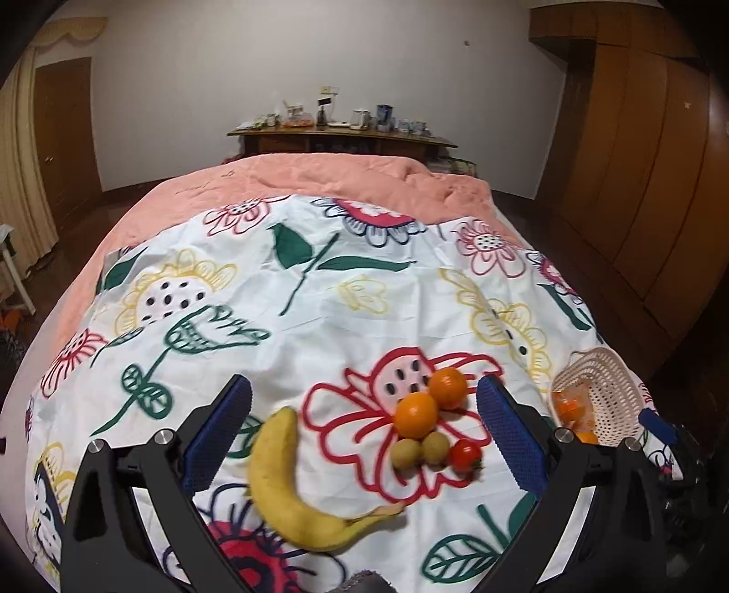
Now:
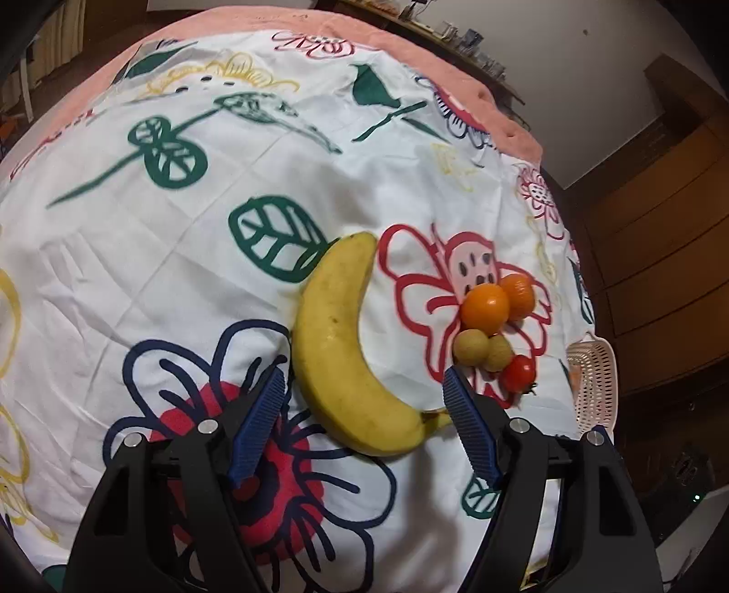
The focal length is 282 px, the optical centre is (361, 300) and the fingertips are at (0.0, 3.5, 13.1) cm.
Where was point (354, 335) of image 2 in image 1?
[285, 481]
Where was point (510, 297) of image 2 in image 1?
[436, 396]
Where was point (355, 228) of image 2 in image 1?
[281, 403]
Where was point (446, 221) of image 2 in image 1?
[365, 355]
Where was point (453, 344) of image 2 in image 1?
[390, 455]
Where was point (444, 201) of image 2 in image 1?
[360, 337]
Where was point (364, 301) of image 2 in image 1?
[297, 454]
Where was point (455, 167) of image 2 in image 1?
[365, 297]
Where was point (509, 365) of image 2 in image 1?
[448, 454]
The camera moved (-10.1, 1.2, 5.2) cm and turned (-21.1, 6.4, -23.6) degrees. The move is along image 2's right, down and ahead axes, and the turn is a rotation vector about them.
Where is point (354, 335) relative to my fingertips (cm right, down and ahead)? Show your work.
Match in image 1: (285, 481)
Lens distortion: too large to triangulate
Estimated depth ≈ 12.4 cm
Right of the camera = (x − centre x) × depth / focal length = (354 − 361) × 12.4 / 282 = -0.3 cm
Down from the camera = (y − centre y) × depth / focal length = (335 − 300) × 12.4 / 282 = 1.5 cm
Offset = (right, down, depth) − fingertips = (-0.3, 1.5, 12.4) − (0.0, 3.5, 13.1) = (-0.3, -2.0, -0.7) cm
Would closing now pinch that exact spot? no
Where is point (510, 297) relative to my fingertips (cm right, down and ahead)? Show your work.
Match in image 1: (436, 396)
Lens distortion: too large to triangulate
Estimated depth ≈ 20.6 cm
Right of the camera ≈ 12.1 cm
Down from the camera ≈ -0.3 cm
Offset = (right, down, depth) − fingertips = (12.1, -0.3, 20.6) − (0.0, 3.5, 13.1) = (12.1, -3.8, 7.5) cm
Would closing now pinch that exact spot? no
